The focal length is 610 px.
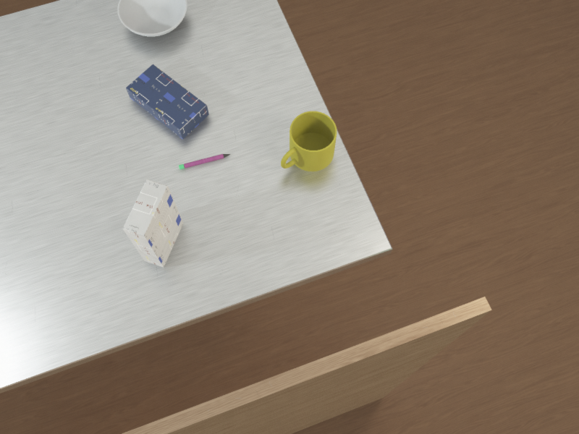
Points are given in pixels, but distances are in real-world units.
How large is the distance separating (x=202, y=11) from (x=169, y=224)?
0.553 meters

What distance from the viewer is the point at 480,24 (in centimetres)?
234.3

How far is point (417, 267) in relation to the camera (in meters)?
1.963

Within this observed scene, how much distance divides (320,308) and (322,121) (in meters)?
0.852

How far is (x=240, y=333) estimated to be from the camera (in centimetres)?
188.0

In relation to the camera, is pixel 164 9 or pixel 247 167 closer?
pixel 247 167

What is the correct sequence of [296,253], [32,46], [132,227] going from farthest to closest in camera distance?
[32,46], [296,253], [132,227]

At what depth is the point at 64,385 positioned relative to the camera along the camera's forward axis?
181.9 cm

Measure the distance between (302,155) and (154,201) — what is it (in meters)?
0.308

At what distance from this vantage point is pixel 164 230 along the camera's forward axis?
1.081 m

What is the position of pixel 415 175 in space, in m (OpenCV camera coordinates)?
(0.431, -0.143, 2.091)

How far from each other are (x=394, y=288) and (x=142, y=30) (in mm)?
1090

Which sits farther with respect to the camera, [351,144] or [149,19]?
[351,144]

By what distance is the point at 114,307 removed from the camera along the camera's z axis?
1113 millimetres

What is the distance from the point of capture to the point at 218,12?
54.21 inches

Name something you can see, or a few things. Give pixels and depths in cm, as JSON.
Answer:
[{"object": "pen", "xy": [203, 161], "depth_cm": 122.0}, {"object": "box", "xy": [168, 101], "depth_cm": 124.1}]

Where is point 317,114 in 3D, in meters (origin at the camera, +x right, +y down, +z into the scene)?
(0.054, -0.199, 1.186)

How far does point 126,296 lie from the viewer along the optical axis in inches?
44.13
